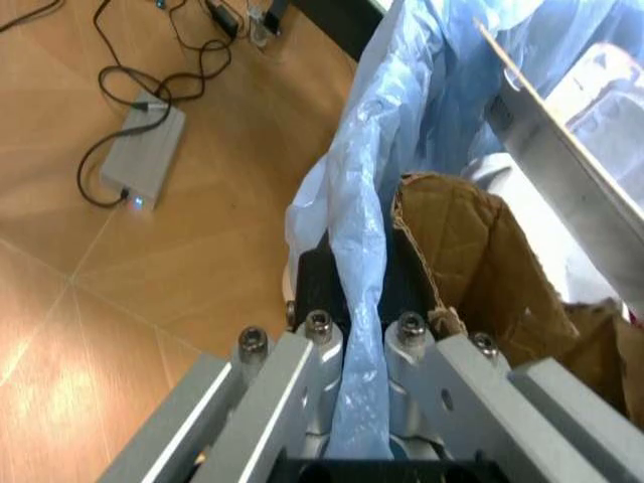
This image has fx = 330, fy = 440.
Query: So how far away from us is the spot at pixel (192, 265) in this picture?
Result: 90.1 centimetres
Query: How much extra depth does the spot at pixel (249, 98) have over the spot at pixel (121, 396)?
Result: 48.5 centimetres
Query: dist the spot at pixel (218, 94) to the spot at pixel (75, 89)?
Result: 41.3 centimetres
Query: How far into the scene is the spot at pixel (218, 94), counting from the camera?
Result: 114.7 centimetres
Query: Distance from camera to the spot at pixel (75, 89) minus distance to the spot at pixel (74, 290): what is it?
Result: 15.8 centimetres
Query: camera to the spot at pixel (131, 172) distance pls
Result: 86.3 centimetres
